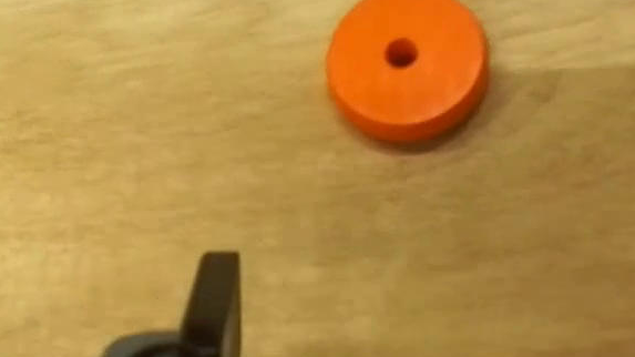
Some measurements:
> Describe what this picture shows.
A round orange piece with a hole in its middle lies on a light wood-grain surface, with a blurry dark gripper part at the bottom left.
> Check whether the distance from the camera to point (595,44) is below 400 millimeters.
Yes.
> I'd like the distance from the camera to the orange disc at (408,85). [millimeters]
184 millimeters.
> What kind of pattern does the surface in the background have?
It has a light brown wood-grain pattern with faint streaks.
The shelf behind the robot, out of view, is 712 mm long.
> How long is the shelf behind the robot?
712 mm
